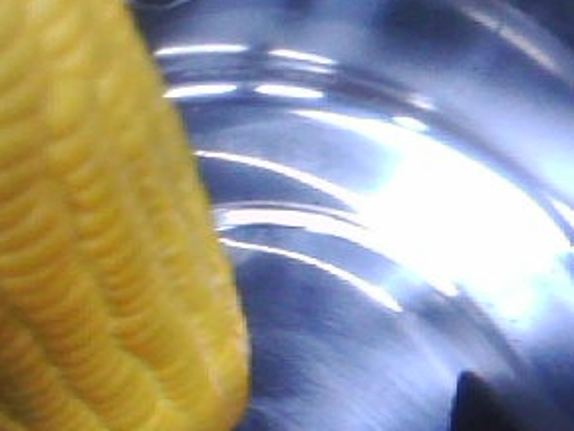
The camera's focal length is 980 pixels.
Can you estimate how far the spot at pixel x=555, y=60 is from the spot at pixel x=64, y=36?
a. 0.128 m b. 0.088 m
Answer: a.
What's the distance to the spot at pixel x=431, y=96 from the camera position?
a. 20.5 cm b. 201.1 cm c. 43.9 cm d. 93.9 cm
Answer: a.
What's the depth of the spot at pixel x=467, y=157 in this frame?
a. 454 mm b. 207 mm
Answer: b.
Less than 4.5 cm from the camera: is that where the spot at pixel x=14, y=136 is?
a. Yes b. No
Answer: b.
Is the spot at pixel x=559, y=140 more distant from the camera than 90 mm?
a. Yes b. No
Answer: a.
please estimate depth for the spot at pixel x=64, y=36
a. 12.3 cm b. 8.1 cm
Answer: b.
